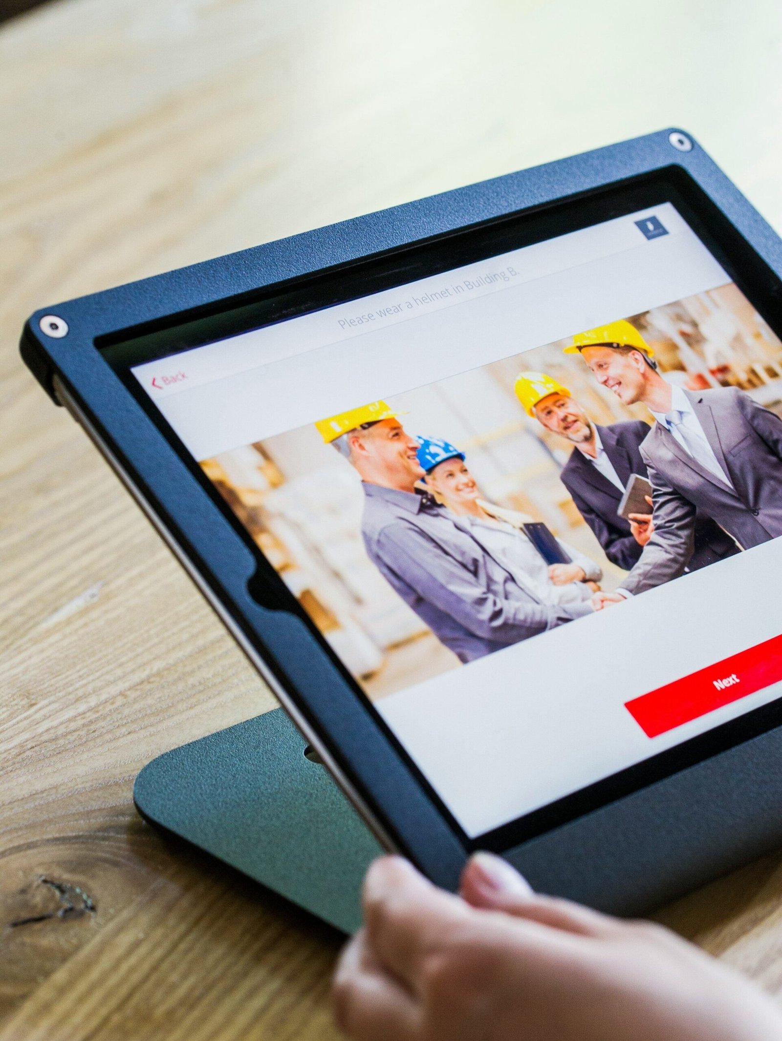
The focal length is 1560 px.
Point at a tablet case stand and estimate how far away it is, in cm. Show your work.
Position in the image: (265, 813)
Endpoints: (165, 753), (361, 878)
Span in pixels = √((361 − 165)² + (878 − 753)²) = 232 px
Physical span ≈ 6.5 cm
Distance = focal length × physical span / span in pixels = 1560 × 6.5 / 232 = 43.7 cm
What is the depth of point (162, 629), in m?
0.515
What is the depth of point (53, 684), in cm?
49.5
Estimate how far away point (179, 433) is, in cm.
40.2
